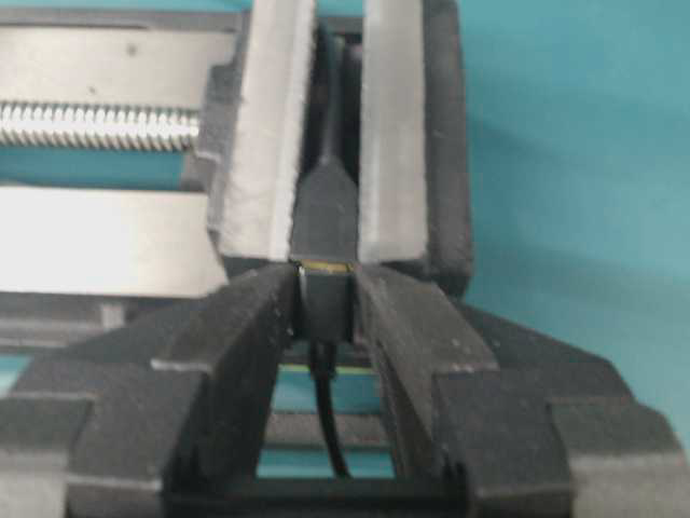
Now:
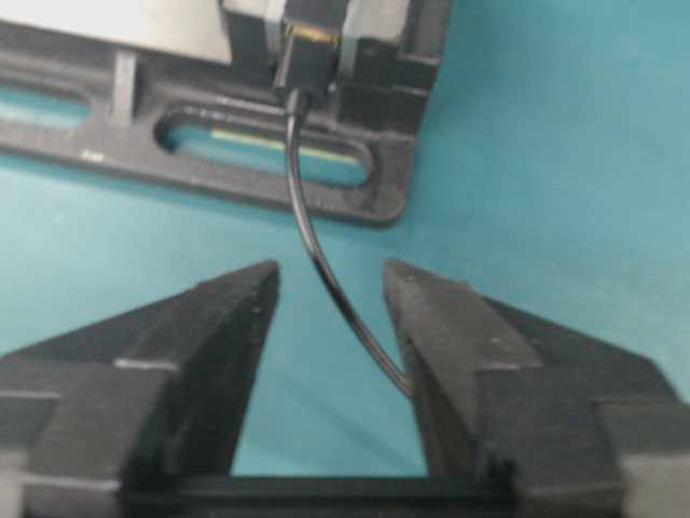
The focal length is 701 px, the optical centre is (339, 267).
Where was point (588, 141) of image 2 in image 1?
[634, 306]
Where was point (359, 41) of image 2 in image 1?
[379, 265]
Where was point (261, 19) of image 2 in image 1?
[265, 260]
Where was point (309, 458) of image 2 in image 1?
out of view
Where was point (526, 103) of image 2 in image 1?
[556, 272]
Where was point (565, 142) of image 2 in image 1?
[610, 312]
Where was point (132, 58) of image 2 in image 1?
[119, 308]
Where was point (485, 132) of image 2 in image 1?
[520, 314]
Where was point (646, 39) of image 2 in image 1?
[663, 179]
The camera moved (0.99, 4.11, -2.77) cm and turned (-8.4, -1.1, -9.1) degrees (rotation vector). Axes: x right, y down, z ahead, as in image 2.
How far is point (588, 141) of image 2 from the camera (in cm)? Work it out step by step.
Same point in image 1: (634, 306)
Lens distortion: small
Without the rotation = (634, 306) rotated by (8.4, 1.1, 9.1) degrees = (647, 251)
Parallax in y = 251 − 141 = 110 px
Pixels from centre = 251 − 267 = -16 px
Depth = (focal length × move down − pixels from centre × move ahead) / parallax = (701 × 4.11 − (-16) × (-2.77)) / 110 = (2881.11 − 44.32) / 110 = 2836.79 / 110 = 25.8 cm
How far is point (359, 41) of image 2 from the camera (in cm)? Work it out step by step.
Same point in image 1: (379, 265)
Lens distortion: small
Without the rotation = (379, 265) rotated by (8.4, 1.1, 9.1) degrees = (401, 169)
Parallax in y = 169 − 41 = 128 px
Pixels from centre = 169 − 267 = -98 px
Depth = (focal length × move down − pixels from centre × move ahead) / parallax = (701 × 4.11 − (-98) × (-2.77)) / 128 = (2881.11 − 271.46) / 128 = 2609.65 / 128 = 20.4 cm
